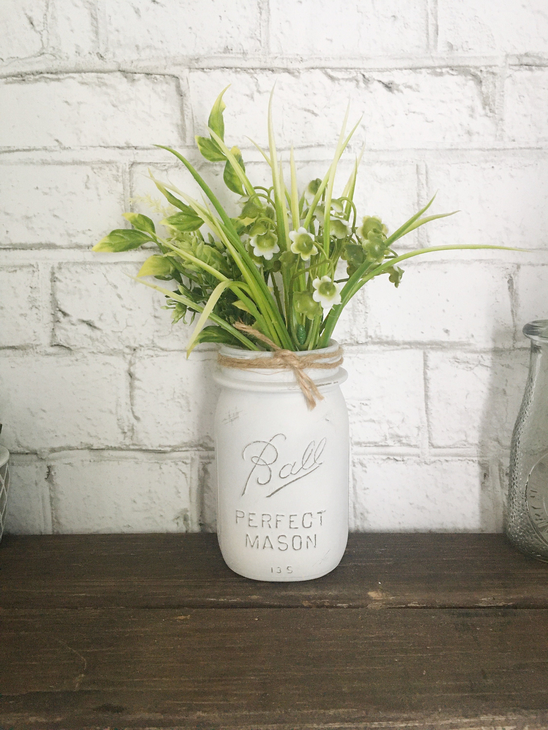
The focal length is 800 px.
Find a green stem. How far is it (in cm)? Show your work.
Position in the image: (381, 269)
Edges: (326, 317), (525, 249)
Size in the image = sqrt((525 - 326)^2 + (317 - 249)^2) = 210 px
Actual size: about 12.0 cm
Depth = focal length * actual size / size in the image = 800 * 12.0 / 210 = 45.7 cm
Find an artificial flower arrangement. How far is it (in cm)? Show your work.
Position in the image: (273, 341)
Edges: (226, 89), (291, 578)
Size in the image = sqrt((291 - 226)^2 + (578 - 89)^2) = 493 px
Actual size: about 28.2 cm
Depth = focal length * actual size / size in the image = 800 * 28.2 / 493 = 45.8 cm
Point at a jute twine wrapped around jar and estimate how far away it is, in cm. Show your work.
Position in the image: (286, 363)
Edges: (219, 354), (339, 366)
Size in the image = sqrt((339 - 219)^2 + (366 - 354)^2) = 121 px
Actual size: about 6.7 cm
Depth = focal length * actual size / size in the image = 800 * 6.7 / 121 = 44.3 cm
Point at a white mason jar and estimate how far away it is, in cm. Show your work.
Position in the image: (280, 471)
Edges: (269, 353), (285, 579)
Size in the image = sqrt((285 - 269)^2 + (579 - 353)^2) = 227 px
Actual size: about 13.0 cm
Depth = focal length * actual size / size in the image = 800 * 13.0 / 227 = 45.8 cm
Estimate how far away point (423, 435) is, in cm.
54.0
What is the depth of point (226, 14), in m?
0.501
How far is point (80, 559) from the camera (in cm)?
51.2
